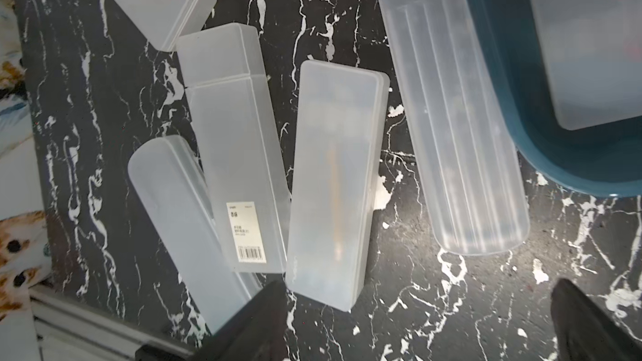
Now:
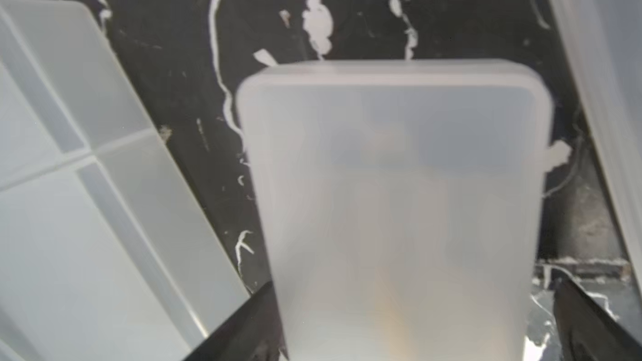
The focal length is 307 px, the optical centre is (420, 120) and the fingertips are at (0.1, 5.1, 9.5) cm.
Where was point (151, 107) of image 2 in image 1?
[266, 67]
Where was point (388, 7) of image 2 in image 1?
[352, 49]
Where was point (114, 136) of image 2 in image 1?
[256, 73]
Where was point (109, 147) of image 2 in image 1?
[254, 76]
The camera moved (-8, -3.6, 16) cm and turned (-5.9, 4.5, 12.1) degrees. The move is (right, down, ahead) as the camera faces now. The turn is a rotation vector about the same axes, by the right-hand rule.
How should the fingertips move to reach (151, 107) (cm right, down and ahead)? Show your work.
Same point in image 1: (266, 67)
Lens distortion: small
Corrected for the turn = (266, 67) rotated by (5.9, -4.5, -12.1) degrees = (220, 69)
Disparity in x = 220 - 151 = 69 px
Pixels from centre = 220 - 420 = -200 px
Depth = (focal length × move right - pixels from centre × move ahead) / disparity = (307 × (-8) - (-200) × 16) / 69 = (-2456 - (-3200)) / 69 = 744 / 69 = 10.8 cm
Right of the camera = (x - centre x) × depth / focal length = (151 - 420) × 10.8 / 307 = -9.5 cm
Down from the camera = (y - centre y) × depth / focal length = (107 - 120) × 10.8 / 307 = -0.5 cm
Offset = (right, down, depth) - fingertips = (-9.5, -0.5, 10.8) - (0.1, 5.1, 9.5) = (-9.6, -5.6, 1.3) cm
Between the fingers? no
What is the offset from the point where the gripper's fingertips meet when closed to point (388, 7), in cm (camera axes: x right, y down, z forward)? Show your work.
Same point in image 1: (352, 49)
Lens distortion: small
Corrected for the turn = (352, 49) rotated by (5.9, -4.5, -12.1) degrees = (306, 32)
Disparity in x = 306 - 388 = -82 px
Pixels from centre = 306 - 420 = -114 px
Depth = (focal length × move right - pixels from centre × move ahead) / disparity = (307 × (-8) - (-114) × 16) / (-82) = (-2456 - (-1824)) / (-82) = -632 / (-82) = 7.7 cm
Right of the camera ≈ -0.8 cm
Down from the camera ≈ -2.7 cm
Offset = (right, down, depth) - fingertips = (-0.8, -2.7, 7.7) - (0.1, 5.1, 9.5) = (-0.9, -7.8, -1.8) cm
Between the fingers? no
